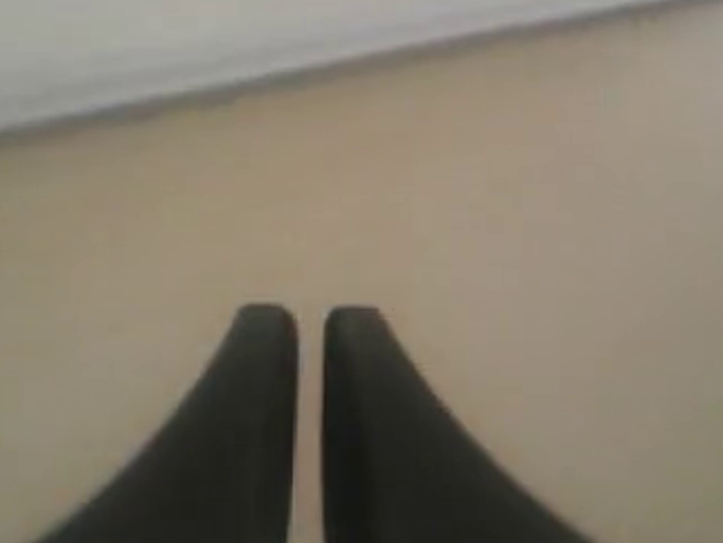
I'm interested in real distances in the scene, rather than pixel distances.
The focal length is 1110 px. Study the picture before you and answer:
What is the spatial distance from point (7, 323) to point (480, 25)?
0.13 m

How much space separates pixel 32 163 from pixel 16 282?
2.5 cm

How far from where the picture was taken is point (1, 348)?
23.4 centimetres

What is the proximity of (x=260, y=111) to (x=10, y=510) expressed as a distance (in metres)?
0.10

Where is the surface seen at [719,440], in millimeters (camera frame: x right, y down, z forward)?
(100, 46, 321)

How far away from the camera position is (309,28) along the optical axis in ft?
0.86

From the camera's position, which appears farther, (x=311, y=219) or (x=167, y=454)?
(x=311, y=219)

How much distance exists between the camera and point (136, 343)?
24.7cm

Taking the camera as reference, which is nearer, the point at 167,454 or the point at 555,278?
the point at 167,454

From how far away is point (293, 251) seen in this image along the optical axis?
0.859ft

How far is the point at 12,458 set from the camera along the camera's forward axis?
23.6cm

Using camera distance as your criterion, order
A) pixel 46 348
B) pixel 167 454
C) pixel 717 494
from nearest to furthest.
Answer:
pixel 167 454, pixel 46 348, pixel 717 494

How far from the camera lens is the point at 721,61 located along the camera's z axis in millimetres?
318

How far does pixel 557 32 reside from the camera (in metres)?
0.29

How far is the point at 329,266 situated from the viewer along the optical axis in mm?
266

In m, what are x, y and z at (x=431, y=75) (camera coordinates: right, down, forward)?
(0.018, -0.049, 0.276)

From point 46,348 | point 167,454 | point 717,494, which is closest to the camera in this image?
point 167,454

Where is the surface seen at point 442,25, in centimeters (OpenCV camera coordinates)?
(2.0, -6.1, 27.2)

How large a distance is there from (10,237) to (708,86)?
0.647 ft

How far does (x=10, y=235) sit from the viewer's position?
0.766ft

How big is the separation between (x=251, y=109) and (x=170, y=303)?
48mm

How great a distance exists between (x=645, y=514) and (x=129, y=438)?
144mm

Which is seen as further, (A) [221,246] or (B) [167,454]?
(A) [221,246]
